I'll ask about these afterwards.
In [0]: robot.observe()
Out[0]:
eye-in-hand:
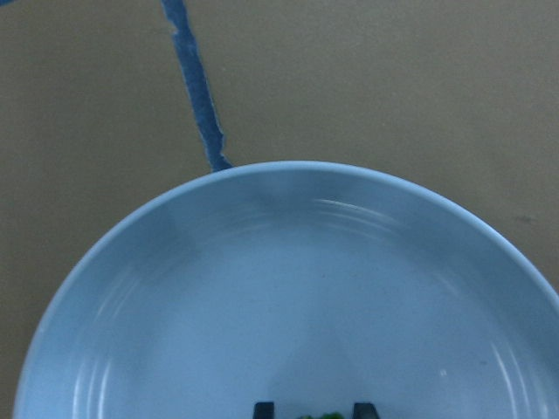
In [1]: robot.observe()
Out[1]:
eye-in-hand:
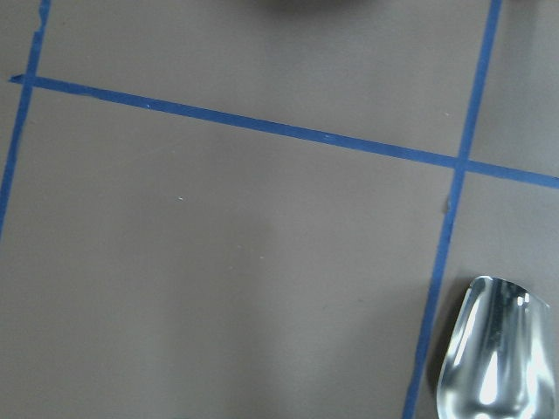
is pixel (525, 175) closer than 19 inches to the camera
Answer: Yes.
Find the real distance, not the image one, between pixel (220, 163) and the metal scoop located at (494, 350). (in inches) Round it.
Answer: 11 inches
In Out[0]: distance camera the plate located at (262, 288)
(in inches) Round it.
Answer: I'd say 6 inches.
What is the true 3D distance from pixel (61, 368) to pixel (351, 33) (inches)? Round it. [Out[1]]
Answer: About 16 inches apart.
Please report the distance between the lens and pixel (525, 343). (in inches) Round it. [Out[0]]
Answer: Somewhere near 6 inches.
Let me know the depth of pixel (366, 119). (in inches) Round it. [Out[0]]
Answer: It's 6 inches away.
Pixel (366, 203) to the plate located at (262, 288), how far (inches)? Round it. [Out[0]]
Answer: Estimated: 2 inches.
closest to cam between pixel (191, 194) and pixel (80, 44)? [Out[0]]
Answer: Pixel (191, 194), it seems.
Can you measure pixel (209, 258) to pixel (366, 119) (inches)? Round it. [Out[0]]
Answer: 3 inches or so.
